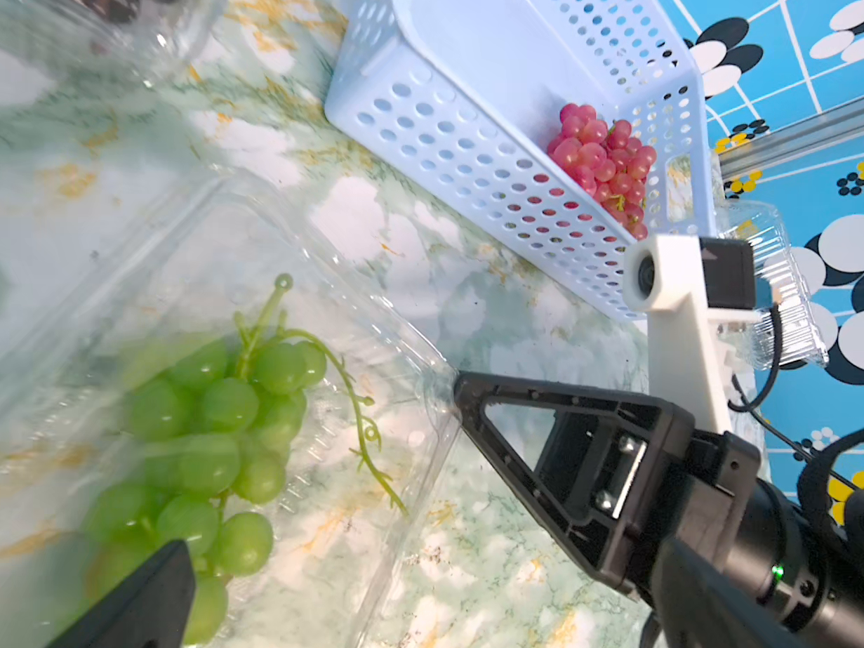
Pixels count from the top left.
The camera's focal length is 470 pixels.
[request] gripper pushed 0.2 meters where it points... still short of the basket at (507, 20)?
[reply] yes
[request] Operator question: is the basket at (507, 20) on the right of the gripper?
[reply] yes
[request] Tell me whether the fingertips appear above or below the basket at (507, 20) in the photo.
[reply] below
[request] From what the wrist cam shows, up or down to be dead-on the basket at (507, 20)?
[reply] up
